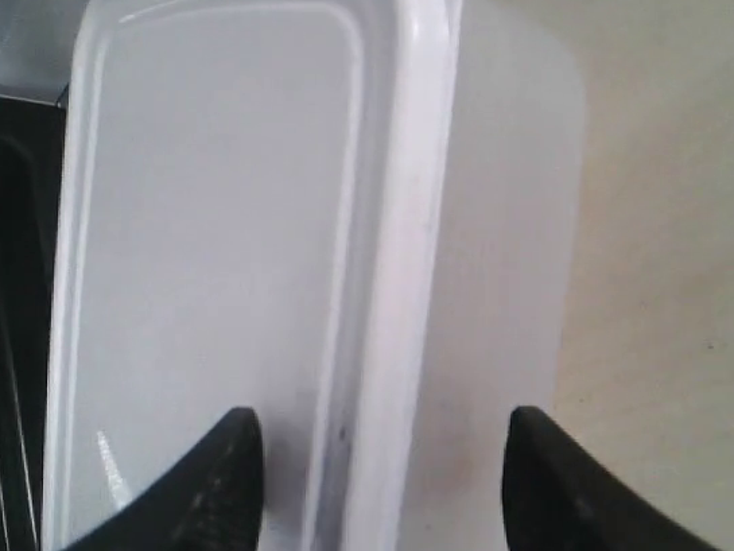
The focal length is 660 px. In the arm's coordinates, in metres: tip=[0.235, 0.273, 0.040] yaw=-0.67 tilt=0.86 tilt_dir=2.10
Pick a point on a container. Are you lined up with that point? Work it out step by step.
Container: at (228, 224)
Going straight down, the gripper lands at: (385, 455)
Offset right in the image ~ -0.037 m
Offset up in the image ~ 0.041 m
Image right, in the arm's axes = (cos(yaw), sin(yaw)) = (cos(-0.67), sin(-0.67)) = (0.784, -0.621)
Image up, in the arm's axes = (-sin(yaw), cos(yaw)) = (0.621, 0.784)
Move = offset right * image right + offset up * image up = -0.037 * (0.784, -0.621) + 0.041 * (0.621, 0.784) = (-0.004, 0.055) m
Goal = tip + move = (0.235, 0.273) + (-0.004, 0.055) = (0.231, 0.328) m
Length of the move = sqrt((-0.004)**2 + 0.055**2) = 0.055 m
Lined up (within 0.02 m)? 0.055 >= 0.02, so no
